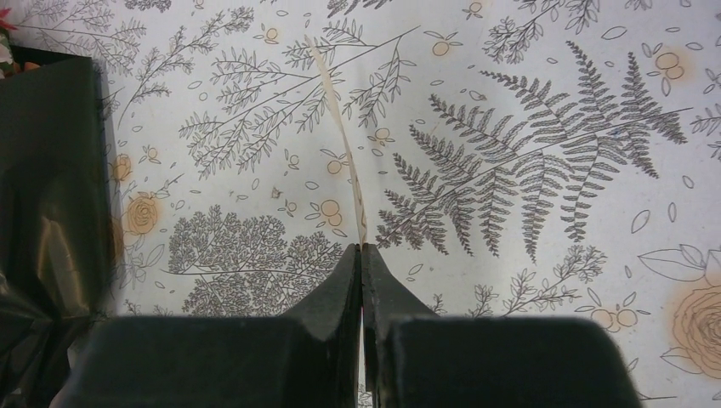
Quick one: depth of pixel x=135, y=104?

Approximately 26.1 centimeters.

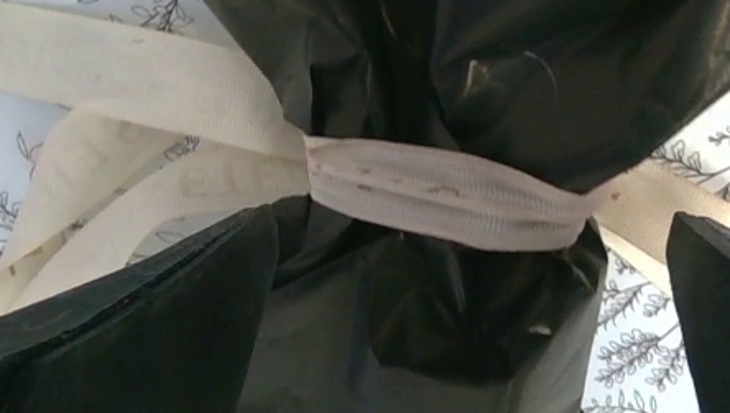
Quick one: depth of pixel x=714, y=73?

Approximately 11.5 centimeters.

